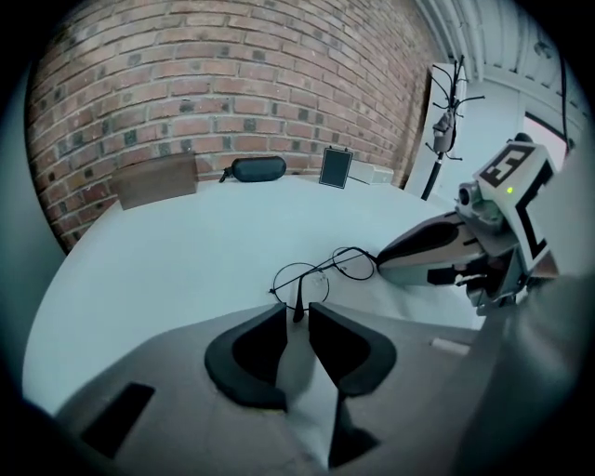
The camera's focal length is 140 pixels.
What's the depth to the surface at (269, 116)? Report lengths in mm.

About 371 millimeters from the camera.

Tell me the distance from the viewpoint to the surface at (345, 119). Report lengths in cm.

Maybe 50.3 centimeters.

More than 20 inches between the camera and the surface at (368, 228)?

nope

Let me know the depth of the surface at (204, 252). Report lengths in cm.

That's 15.6 centimeters.

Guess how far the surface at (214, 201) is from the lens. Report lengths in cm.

26.9 centimeters.

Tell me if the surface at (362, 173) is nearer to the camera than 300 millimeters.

nope

